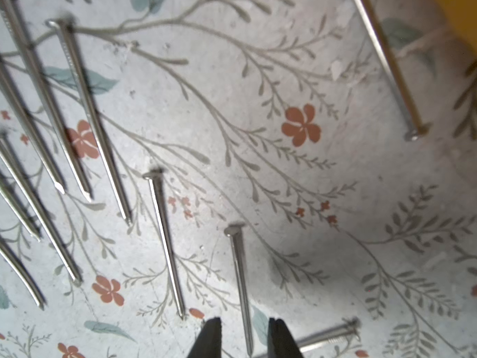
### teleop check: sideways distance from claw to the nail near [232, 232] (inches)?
Left by 0.3 in.

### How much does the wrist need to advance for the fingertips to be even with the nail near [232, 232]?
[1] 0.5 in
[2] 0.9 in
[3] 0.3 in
[2] 0.9 in

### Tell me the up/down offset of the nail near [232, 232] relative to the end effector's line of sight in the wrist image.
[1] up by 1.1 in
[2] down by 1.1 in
[1] up by 1.1 in

